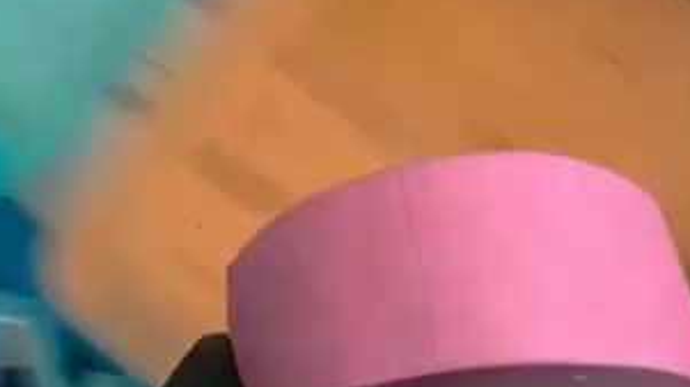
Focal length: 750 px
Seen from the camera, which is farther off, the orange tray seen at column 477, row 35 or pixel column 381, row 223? The orange tray seen at column 477, row 35
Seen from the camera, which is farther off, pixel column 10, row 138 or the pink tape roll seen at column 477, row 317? Pixel column 10, row 138
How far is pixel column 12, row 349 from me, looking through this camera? 24.1 centimeters
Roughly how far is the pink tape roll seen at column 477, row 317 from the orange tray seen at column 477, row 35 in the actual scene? 18.7 centimeters
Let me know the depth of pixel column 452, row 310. 7.6 centimeters
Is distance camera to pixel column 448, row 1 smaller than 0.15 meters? No
